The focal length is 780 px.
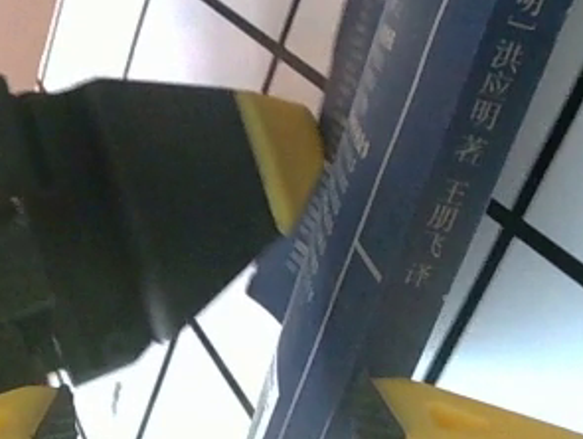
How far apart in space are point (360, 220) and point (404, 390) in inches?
1.15

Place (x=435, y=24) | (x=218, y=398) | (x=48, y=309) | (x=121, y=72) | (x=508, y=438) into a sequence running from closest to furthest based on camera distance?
(x=508, y=438) → (x=435, y=24) → (x=48, y=309) → (x=218, y=398) → (x=121, y=72)

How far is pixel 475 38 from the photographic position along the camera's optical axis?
0.090m

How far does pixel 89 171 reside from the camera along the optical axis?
160 millimetres

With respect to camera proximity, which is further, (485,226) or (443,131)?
(485,226)

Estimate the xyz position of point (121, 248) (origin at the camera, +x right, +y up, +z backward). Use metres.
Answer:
(-0.036, -0.006, -0.164)

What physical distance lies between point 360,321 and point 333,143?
9.0 cm

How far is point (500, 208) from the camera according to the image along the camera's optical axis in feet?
0.578

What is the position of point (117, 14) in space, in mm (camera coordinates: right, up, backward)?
(-78, 92, -339)

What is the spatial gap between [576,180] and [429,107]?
0.247 ft

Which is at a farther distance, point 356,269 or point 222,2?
point 222,2

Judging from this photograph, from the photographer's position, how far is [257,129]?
0.176 meters

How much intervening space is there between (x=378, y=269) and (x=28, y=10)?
0.381 meters

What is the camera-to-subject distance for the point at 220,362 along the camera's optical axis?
263 millimetres

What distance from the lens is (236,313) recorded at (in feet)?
0.839

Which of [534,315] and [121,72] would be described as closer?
[534,315]

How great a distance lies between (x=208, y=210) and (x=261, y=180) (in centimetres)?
1.5

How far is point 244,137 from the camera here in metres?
0.175

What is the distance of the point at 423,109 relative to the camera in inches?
3.91

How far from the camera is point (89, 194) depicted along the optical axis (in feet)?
0.523

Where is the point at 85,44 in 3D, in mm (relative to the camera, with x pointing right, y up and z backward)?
(-100, 85, -367)

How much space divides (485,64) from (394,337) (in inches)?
1.48

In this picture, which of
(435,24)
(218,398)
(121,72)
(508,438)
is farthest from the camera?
(121,72)
